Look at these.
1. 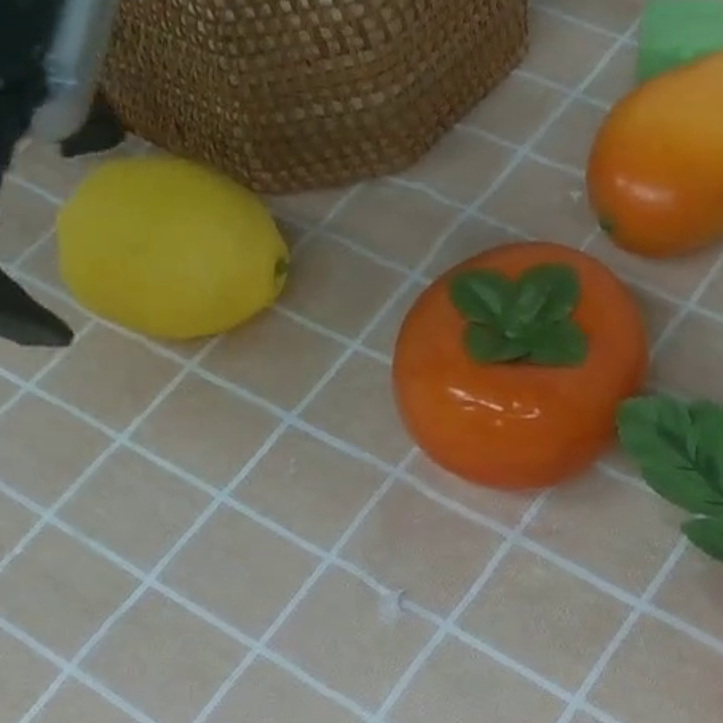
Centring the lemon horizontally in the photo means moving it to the right.
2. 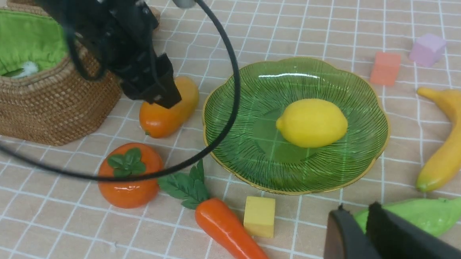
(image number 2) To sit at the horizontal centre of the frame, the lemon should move left.
